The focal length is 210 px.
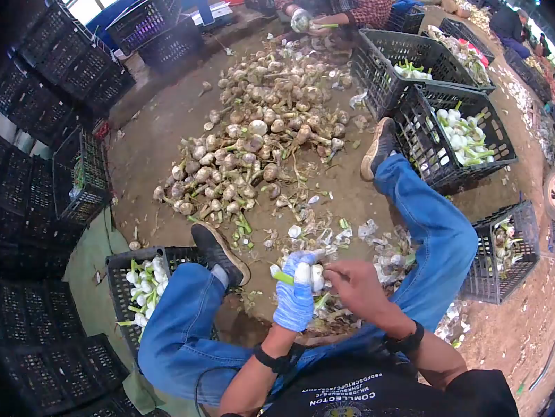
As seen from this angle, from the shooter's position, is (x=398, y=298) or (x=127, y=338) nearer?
(x=398, y=298)

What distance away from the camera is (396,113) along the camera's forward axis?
0.65 meters

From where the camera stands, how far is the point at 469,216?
642mm

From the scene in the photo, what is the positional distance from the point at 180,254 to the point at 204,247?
93 millimetres

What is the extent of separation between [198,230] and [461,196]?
42.55 inches

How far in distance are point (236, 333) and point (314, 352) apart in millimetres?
369

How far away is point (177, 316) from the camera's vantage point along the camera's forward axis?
38.1 centimetres

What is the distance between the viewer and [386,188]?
0.63 m

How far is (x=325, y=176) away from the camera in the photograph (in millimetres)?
736

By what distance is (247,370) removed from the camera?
0.30m

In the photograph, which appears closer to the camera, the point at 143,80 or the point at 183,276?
the point at 183,276

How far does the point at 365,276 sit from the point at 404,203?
35.2 centimetres

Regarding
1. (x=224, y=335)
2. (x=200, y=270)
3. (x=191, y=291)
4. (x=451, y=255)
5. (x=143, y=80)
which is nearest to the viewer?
(x=451, y=255)

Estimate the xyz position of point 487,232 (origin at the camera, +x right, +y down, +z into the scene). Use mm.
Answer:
(665, 70, 424)

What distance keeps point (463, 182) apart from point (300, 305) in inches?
35.88

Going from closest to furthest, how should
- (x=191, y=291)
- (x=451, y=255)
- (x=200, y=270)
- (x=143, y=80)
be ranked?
(x=451, y=255) → (x=191, y=291) → (x=200, y=270) → (x=143, y=80)

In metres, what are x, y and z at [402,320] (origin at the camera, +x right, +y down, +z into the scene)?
(0.199, 0.180, 0.265)

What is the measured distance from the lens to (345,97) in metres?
0.79

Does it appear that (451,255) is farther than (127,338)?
No

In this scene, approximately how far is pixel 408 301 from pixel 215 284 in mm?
502

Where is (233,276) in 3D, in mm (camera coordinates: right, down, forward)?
(-141, 210, 635)

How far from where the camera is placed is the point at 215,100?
0.88 metres

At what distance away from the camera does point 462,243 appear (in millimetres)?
340
